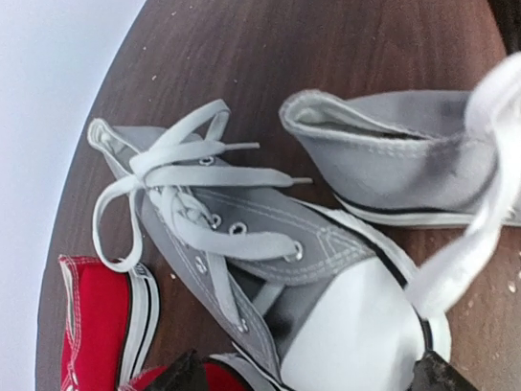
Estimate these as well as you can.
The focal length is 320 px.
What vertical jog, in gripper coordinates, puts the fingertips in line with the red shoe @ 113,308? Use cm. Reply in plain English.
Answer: The TCP, moving up or down in the tool frame to center on the red shoe @ 113,308, needs to go 5.4 cm down.
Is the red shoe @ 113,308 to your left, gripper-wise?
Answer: Yes
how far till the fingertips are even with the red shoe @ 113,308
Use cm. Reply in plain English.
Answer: The along-axis distance from the fingertips to the red shoe @ 113,308 works out to 7.4 cm.
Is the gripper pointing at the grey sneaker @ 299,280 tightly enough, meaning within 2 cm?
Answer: Yes
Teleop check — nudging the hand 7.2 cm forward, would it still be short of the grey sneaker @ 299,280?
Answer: No
